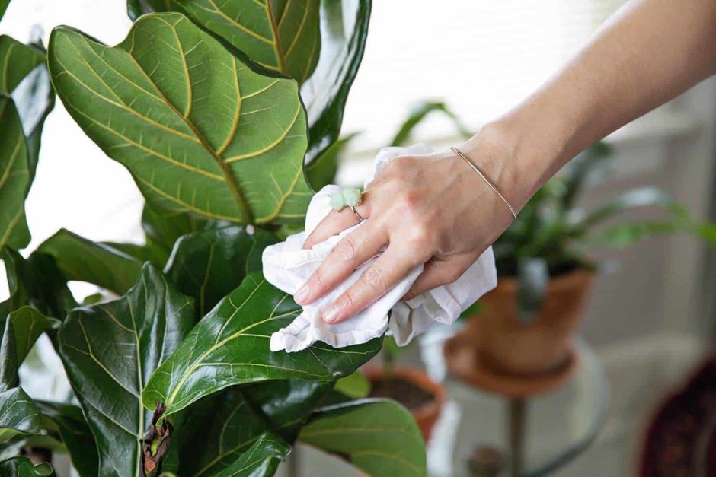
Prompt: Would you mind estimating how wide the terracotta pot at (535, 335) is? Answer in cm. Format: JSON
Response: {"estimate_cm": 17.6}

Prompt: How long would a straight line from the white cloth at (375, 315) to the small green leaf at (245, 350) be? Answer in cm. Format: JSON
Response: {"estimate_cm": 9.4}

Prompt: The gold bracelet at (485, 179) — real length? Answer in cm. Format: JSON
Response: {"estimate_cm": 6.8}

